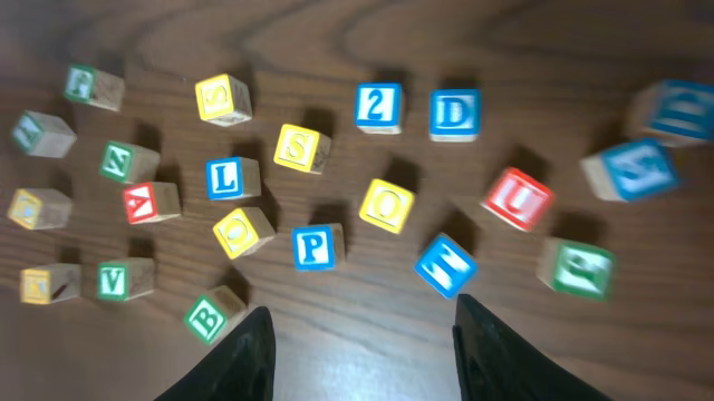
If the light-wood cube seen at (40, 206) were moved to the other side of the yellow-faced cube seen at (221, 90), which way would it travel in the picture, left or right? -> right
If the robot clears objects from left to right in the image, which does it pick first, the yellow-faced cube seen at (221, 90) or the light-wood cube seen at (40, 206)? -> the light-wood cube
